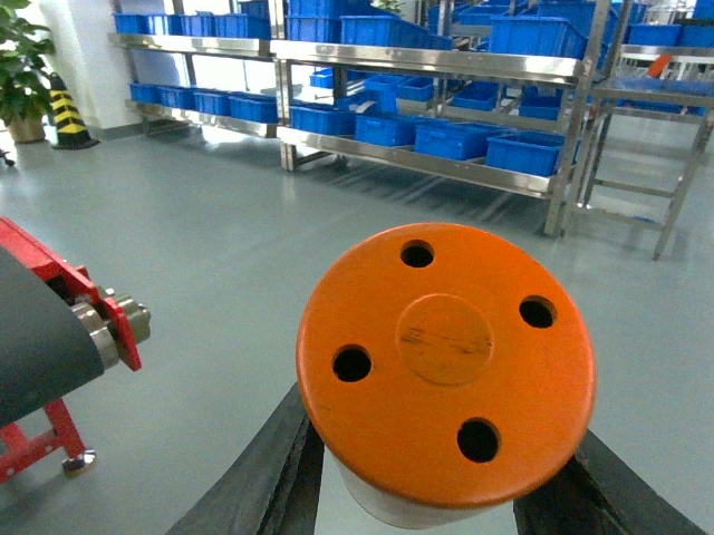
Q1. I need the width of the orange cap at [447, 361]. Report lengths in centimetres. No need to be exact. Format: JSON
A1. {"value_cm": 4}

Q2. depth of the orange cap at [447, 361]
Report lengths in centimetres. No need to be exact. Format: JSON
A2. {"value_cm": 6}

